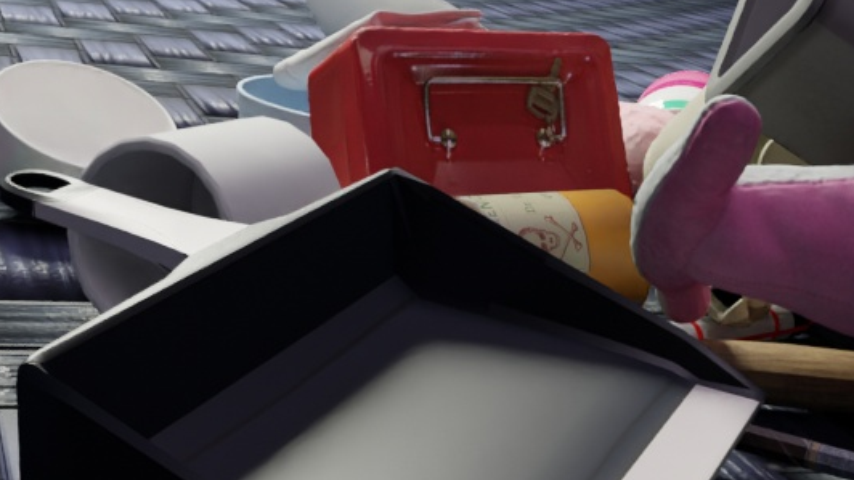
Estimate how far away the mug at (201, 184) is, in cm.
68.0
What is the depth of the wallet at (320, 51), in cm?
84.5
